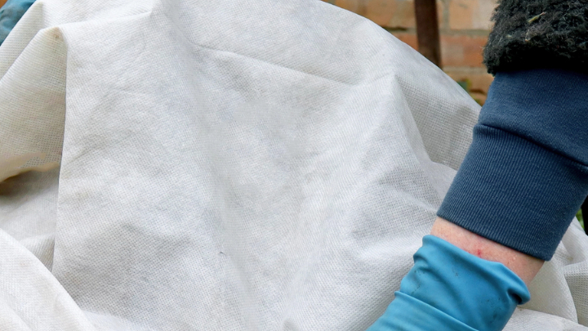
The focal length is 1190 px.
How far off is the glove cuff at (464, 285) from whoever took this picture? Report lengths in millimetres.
757 mm
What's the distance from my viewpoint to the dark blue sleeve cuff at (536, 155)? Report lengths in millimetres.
745 mm
